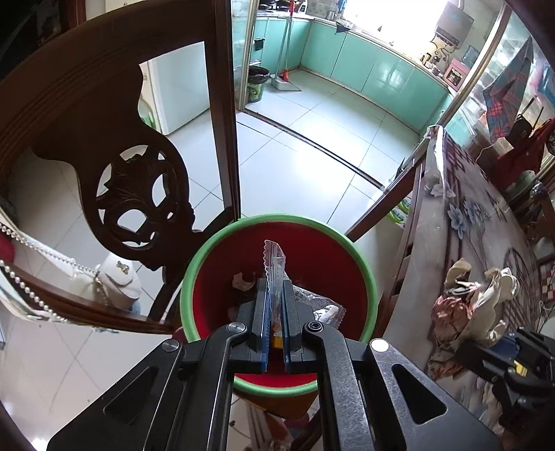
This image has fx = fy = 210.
### what depth is the red bin at x=350, y=278 at
Answer in a sentence.
Looking through the camera, the red bin at x=350, y=278 is about 29.1 centimetres away.

### what depth is the point at x=390, y=253 at
Answer in a sentence.
Looking through the camera, the point at x=390, y=253 is about 108.5 centimetres away.

### what depth is the point at x=421, y=136 at
Answer in a sentence.
Looking through the camera, the point at x=421, y=136 is about 185.8 centimetres away.

### what depth is the point at x=377, y=62 at
Answer in a sentence.
Looking through the camera, the point at x=377, y=62 is about 158.5 centimetres away.

### what depth is the carved dark wooden chair at x=139, y=194 at
Answer in a sentence.
Looking through the camera, the carved dark wooden chair at x=139, y=194 is about 23.3 centimetres away.

### what depth is the point at x=317, y=159 at
Answer in a sentence.
Looking through the camera, the point at x=317, y=159 is about 133.3 centimetres away.

### Depth of the point at x=366, y=271 from the viewer? Answer in a sentence.
The z-distance from the camera to the point at x=366, y=271 is 26.5 centimetres.

### What's the distance between the red bin at x=350, y=278 and the carved dark wooden chair at x=139, y=194? Reply in plain English.
Straight-line distance, the red bin at x=350, y=278 to the carved dark wooden chair at x=139, y=194: 31.4 centimetres.

